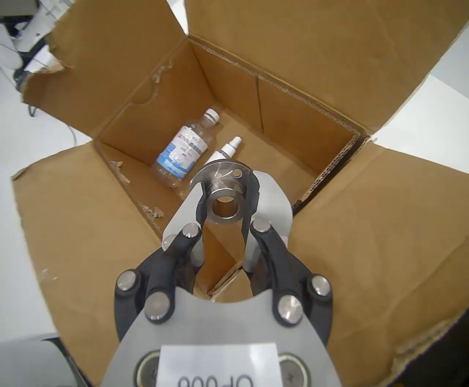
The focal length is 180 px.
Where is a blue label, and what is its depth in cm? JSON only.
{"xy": [186, 148], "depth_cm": 34.0}
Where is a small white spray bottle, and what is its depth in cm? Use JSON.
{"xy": [230, 145], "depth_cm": 35.2}
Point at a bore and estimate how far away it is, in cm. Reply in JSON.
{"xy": [223, 174], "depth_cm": 12.6}
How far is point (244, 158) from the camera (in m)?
0.364
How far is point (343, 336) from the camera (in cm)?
11.2
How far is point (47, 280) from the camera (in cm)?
16.3
